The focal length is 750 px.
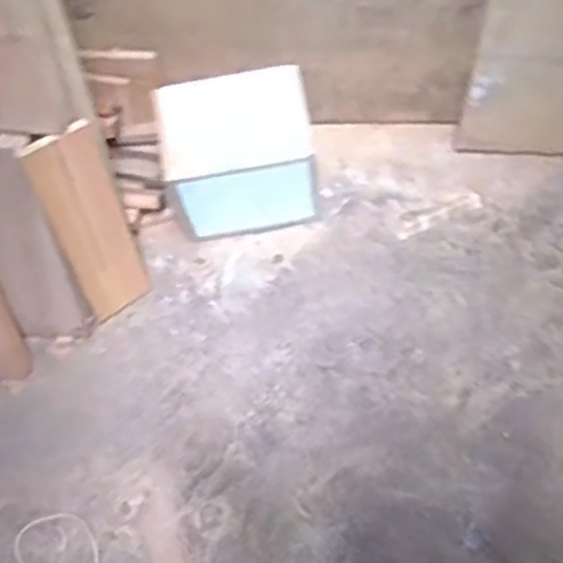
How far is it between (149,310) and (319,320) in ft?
1.277

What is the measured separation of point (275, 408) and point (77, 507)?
1.497ft

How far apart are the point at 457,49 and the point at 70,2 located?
834 millimetres

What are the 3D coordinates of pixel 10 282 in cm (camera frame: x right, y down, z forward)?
(-55.7, 0.8, 160.8)

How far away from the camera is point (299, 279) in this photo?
1729mm

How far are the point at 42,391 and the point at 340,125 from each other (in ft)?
3.025

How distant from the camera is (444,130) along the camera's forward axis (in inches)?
72.81

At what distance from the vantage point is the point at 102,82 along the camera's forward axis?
1758 mm

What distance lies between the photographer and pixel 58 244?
1511mm

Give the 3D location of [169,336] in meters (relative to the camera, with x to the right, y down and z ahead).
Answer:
(-0.248, 0.129, 1.708)

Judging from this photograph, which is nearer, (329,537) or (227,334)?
(329,537)

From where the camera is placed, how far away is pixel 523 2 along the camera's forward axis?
4.990 ft

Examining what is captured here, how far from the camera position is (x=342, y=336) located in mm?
1661

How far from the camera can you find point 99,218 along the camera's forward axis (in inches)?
60.99

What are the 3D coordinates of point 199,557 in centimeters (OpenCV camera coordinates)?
(-16.0, 55.2, 146.7)

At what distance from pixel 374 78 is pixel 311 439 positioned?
84.4cm

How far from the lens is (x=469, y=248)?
1714 mm

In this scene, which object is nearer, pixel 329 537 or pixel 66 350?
pixel 329 537

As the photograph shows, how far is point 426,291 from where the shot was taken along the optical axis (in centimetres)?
168.9

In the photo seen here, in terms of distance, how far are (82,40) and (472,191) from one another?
0.935m
